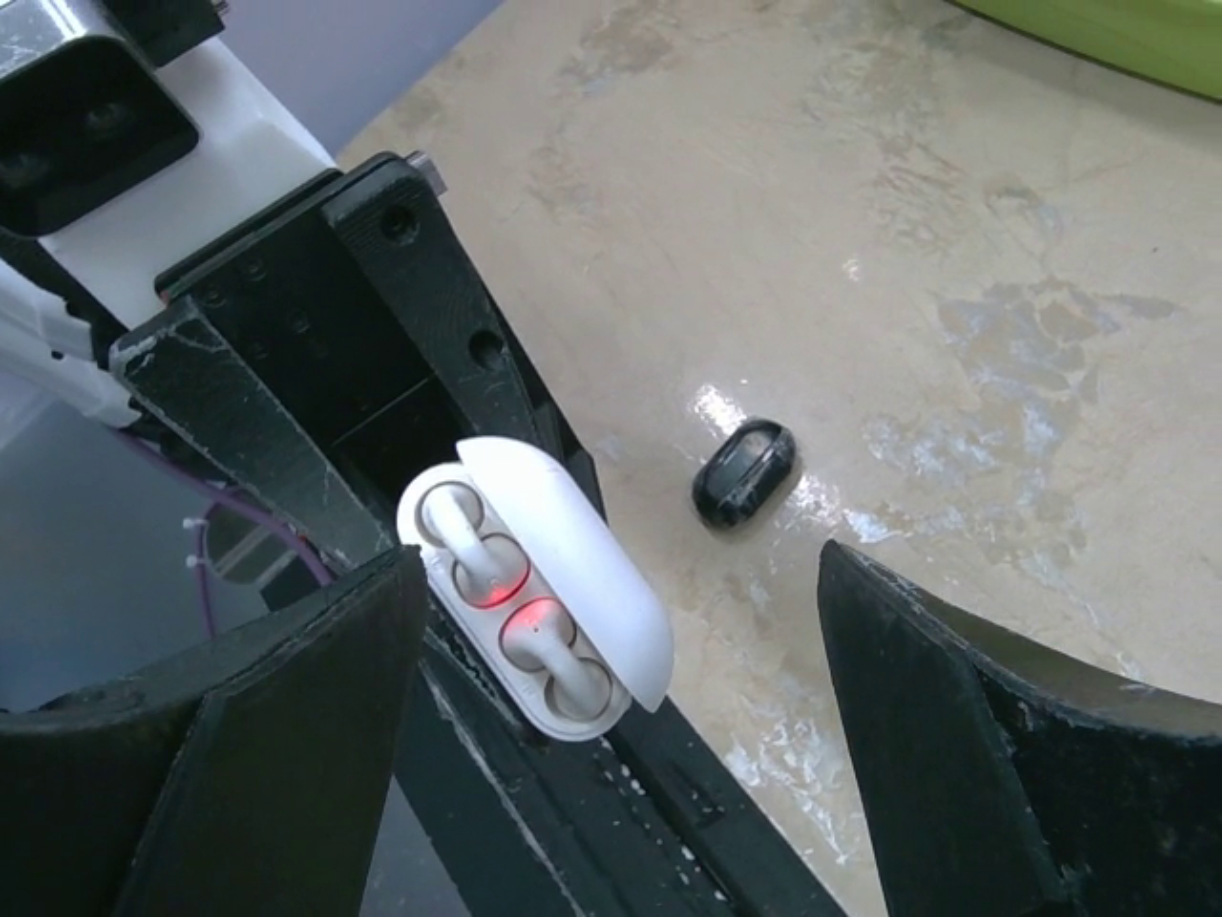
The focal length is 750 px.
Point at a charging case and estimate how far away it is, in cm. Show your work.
Position in the image: (531, 505)
Edges: (449, 463), (628, 706)
Apparent size = sqrt((628 - 449)^2 + (706 - 463)^2) = 302 px
Real size ≈ 6.2 cm
Distance = focal length * real size / apparent size = 750 * 6.2 / 302 = 15.4 cm
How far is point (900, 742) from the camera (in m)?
0.10
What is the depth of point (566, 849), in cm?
38.5
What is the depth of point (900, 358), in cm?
42.8
